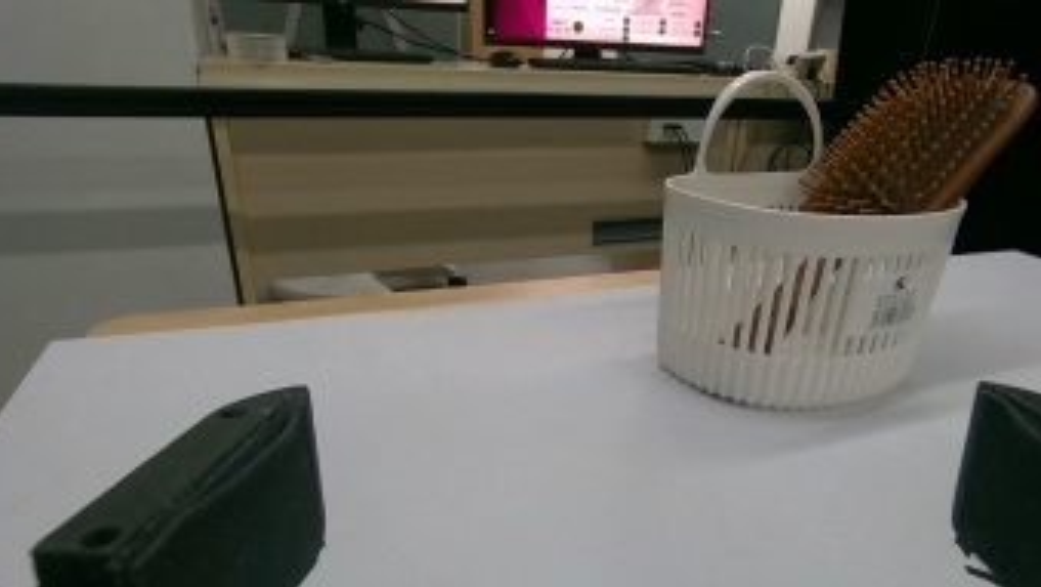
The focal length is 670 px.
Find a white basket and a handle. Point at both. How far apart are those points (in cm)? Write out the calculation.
White basket: at (778, 348), depth ≈ 32.1 cm
Handle: at (766, 75), depth ≈ 36.4 cm
Offset across the image ≈ 15.1 cm
Depth offset = 36.4 - 32.1 = 4.3 cm
Distance = sqrt(offset across the image^2 + depth offset^2) = sqrt(15.1^2 + 4.3^2) = 15.7 cm
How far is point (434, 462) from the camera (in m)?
0.287
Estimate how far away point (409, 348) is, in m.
0.392
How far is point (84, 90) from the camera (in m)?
0.886
